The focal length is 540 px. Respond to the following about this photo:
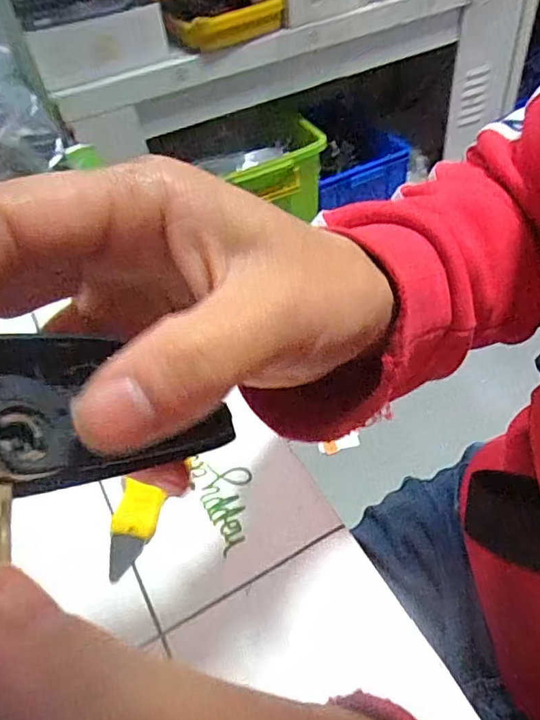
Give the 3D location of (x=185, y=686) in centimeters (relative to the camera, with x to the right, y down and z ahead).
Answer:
(-1.3, 5.0, 7.9)

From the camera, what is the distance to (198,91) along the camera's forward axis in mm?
1151

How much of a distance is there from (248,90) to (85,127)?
1.182 ft

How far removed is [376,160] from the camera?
59.78 inches

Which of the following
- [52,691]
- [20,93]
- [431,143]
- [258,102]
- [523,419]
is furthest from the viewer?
[431,143]

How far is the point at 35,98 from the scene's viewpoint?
1.693ft

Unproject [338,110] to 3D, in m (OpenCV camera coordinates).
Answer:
(0.174, -0.604, 1.381)

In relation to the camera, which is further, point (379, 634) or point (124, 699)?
point (379, 634)

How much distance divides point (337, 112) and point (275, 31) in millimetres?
288

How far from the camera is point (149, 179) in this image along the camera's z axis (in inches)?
5.07

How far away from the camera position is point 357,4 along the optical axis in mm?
1216

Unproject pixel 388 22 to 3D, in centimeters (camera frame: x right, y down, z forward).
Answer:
(27.3, -75.5, 128.2)

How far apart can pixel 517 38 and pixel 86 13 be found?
43.55 inches

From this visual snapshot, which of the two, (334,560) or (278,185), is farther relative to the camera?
(278,185)

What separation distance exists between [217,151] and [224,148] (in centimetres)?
2.4

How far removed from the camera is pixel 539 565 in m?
0.260

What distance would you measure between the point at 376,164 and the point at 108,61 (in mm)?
756

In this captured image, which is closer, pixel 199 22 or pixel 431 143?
pixel 199 22

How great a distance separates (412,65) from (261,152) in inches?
17.97

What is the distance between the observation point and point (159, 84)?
109.9 centimetres

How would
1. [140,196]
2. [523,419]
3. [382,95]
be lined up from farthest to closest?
[382,95]
[523,419]
[140,196]

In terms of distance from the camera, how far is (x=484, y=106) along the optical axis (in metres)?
1.539

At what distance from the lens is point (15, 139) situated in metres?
0.499
